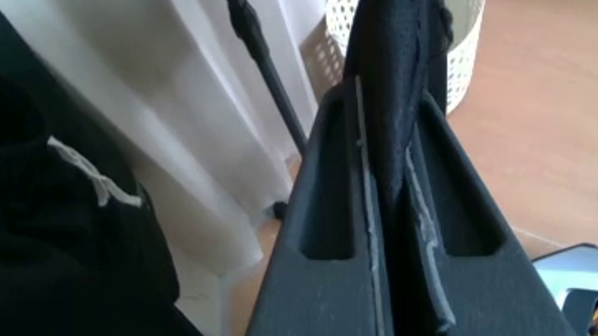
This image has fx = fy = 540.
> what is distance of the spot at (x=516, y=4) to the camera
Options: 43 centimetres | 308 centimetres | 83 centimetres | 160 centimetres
160 centimetres
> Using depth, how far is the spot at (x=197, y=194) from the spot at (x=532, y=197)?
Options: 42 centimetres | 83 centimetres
83 centimetres
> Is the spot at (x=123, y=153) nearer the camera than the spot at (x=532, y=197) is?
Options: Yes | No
Yes
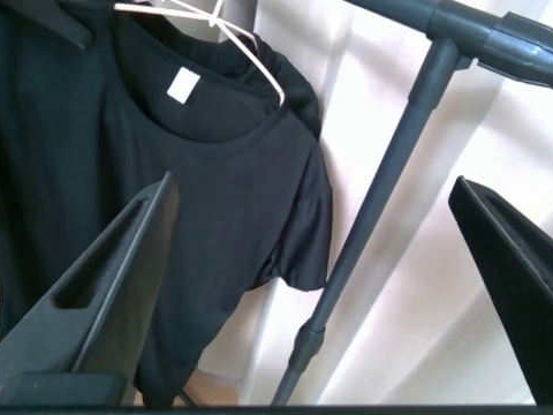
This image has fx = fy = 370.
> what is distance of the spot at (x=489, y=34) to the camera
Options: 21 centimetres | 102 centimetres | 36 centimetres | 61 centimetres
21 centimetres
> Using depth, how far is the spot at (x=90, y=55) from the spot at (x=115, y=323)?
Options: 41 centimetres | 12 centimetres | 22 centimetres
41 centimetres
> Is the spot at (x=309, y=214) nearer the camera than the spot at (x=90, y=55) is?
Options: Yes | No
No
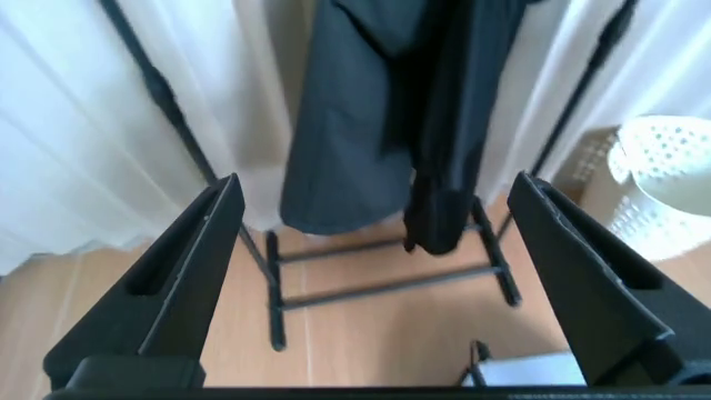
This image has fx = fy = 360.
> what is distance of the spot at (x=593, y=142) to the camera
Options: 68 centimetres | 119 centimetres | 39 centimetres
119 centimetres
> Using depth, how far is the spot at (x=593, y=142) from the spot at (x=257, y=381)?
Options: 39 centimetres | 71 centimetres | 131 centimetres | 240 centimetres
131 centimetres
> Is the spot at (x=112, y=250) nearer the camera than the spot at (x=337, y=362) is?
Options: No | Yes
No
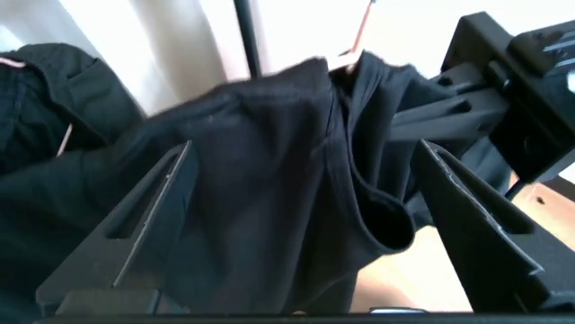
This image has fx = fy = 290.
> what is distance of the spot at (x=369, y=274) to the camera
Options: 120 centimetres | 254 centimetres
120 centimetres
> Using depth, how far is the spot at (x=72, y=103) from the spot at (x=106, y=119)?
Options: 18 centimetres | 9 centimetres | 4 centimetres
4 centimetres
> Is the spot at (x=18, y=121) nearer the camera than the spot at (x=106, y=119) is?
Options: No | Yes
Yes
